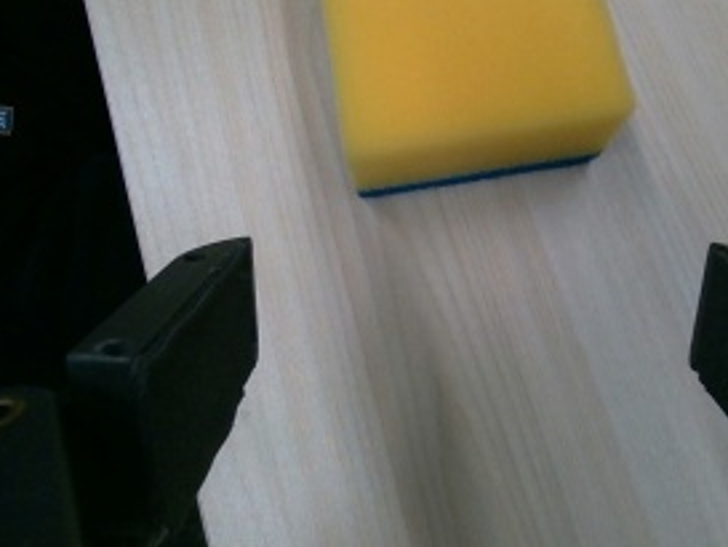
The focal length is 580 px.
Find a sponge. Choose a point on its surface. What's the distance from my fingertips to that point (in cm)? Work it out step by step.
Where the fingertips would meet: pixel (463, 260), depth ≈ 11.2 cm
Sponge: pixel (478, 73), depth ≈ 13.4 cm
Forward = object depth - fingertip depth = 13.4 - 11.2 = 2.2 cm
Right of the fingertips ≈ 0.5 cm
Down from the fingertips ≈ -4.2 cm
Straight-line distance = √(forward² + right² + down²) = √(2.2² + 0.5² + (-4.2)²) = 4.8 cm
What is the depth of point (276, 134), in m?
0.17
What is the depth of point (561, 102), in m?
0.13
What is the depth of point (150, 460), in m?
0.06
